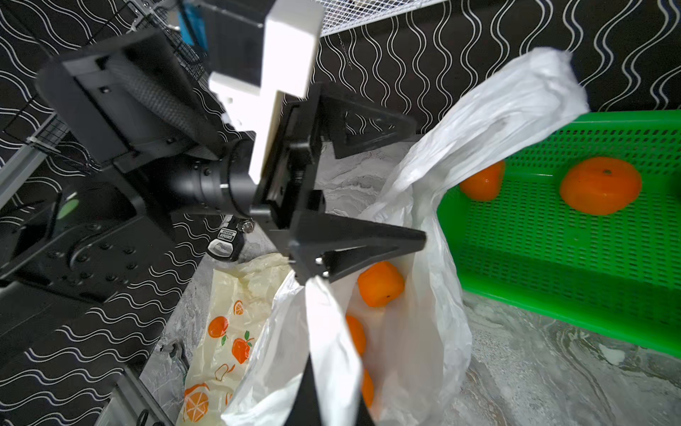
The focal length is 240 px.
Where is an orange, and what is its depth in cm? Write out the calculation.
Location: (601, 185)
Edge pixels: (600, 157), (600, 214)
Size in pixels = 214 - 157 = 57 px
True size ≈ 7.5 cm
Depth = focal length · true size / size in pixels = 240 · 7.5 / 57 = 31.6 cm
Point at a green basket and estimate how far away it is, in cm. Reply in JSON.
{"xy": [587, 269], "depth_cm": 32.7}
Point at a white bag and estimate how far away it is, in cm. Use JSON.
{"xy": [540, 108], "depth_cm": 12.5}
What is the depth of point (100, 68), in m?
0.119
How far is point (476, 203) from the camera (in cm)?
42.6
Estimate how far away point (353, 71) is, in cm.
51.9
